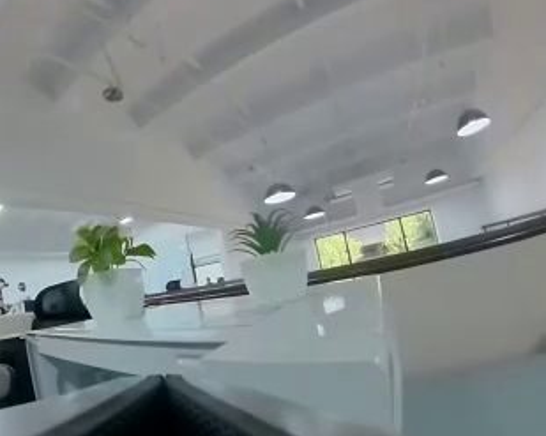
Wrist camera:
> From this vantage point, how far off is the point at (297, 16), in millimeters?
2913 mm
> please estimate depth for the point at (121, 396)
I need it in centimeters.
6.7 cm
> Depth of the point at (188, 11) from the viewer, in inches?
94.5 in
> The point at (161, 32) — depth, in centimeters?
250.0 cm
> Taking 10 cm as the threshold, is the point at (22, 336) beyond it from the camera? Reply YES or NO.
YES
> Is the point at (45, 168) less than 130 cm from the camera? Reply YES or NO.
NO
